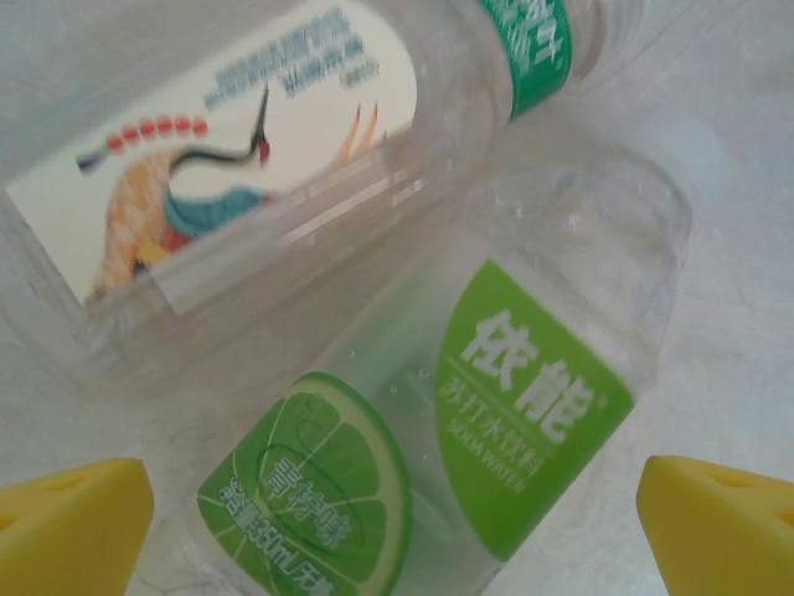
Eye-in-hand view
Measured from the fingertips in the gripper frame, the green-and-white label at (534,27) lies three centimetres to the right, eight centimetres up and five centimetres forward.
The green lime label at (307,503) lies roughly two centimetres from the fingertips.
